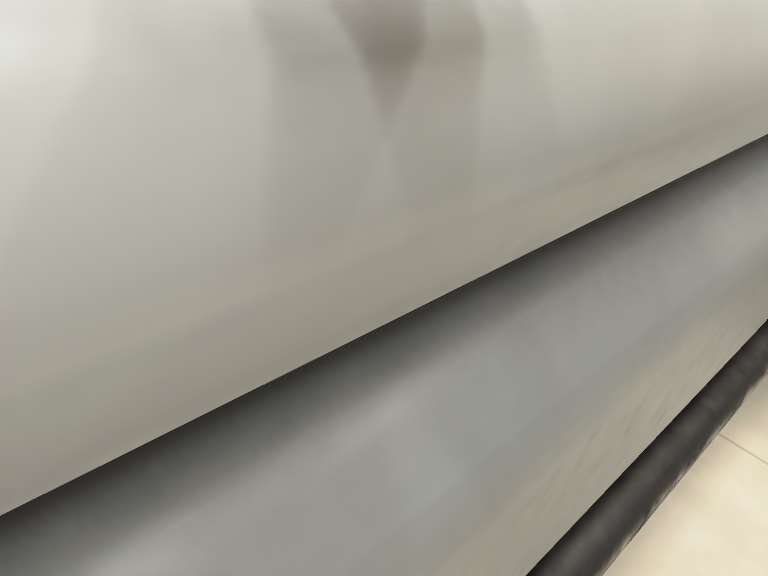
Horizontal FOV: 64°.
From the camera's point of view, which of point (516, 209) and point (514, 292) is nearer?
point (516, 209)

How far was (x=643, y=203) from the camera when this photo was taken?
0.589m

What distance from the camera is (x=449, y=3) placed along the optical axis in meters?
0.240

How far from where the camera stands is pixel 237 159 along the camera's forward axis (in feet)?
0.605

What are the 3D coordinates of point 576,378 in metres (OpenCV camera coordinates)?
(0.139, 0.065, 0.444)

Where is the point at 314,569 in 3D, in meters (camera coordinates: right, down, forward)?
(-0.034, 0.136, 0.297)

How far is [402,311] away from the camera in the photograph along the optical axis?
0.305 metres

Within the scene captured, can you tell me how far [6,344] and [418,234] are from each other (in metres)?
0.153

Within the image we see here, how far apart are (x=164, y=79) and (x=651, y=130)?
310mm

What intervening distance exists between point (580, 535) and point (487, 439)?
1.323 ft

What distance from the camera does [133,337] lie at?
0.580ft

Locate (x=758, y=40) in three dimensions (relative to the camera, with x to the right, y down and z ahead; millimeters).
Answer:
(284, -188, 466)

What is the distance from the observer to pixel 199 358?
8.22 inches

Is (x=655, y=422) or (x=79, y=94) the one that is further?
(x=655, y=422)

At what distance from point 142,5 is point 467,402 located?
28.5 cm

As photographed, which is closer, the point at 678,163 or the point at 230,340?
the point at 230,340

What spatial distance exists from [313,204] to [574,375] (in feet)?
0.982

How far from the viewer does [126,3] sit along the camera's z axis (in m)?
0.162

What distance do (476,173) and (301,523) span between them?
7.32 inches

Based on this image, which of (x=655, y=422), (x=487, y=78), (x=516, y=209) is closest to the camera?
(x=487, y=78)

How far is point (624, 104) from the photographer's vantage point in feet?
1.129

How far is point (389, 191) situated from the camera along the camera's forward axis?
0.233 meters

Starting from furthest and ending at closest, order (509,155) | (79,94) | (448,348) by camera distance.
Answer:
(448,348) → (509,155) → (79,94)
